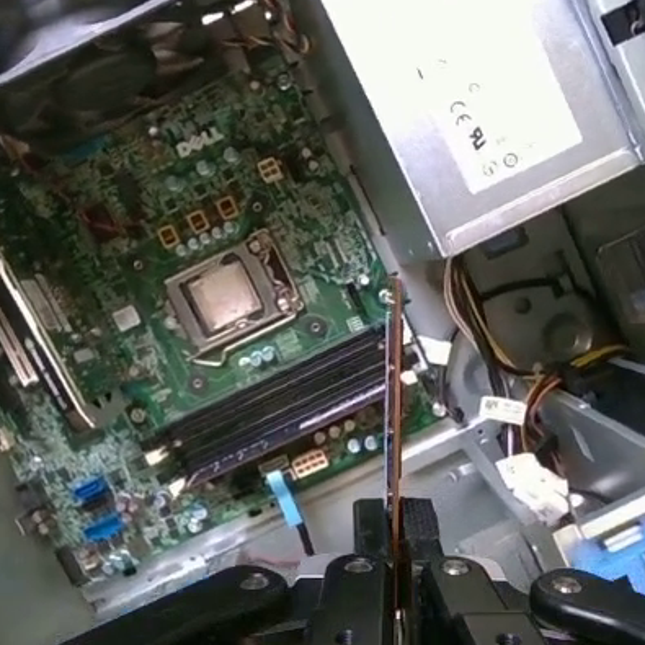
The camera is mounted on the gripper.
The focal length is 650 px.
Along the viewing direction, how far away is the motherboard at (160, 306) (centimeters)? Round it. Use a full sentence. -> The distance from the camera to the motherboard at (160, 306) is 37 centimeters.
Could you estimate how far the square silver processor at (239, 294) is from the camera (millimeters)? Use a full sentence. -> The square silver processor at (239, 294) is at a depth of 363 millimeters.
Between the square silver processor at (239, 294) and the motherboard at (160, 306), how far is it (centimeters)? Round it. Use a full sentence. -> The estimated distance from the square silver processor at (239, 294) to the motherboard at (160, 306) is 5 centimeters.
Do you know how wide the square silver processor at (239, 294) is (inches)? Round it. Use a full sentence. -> A gripper closing on the square silver processor at (239, 294) needs an opening of about 3 inches.
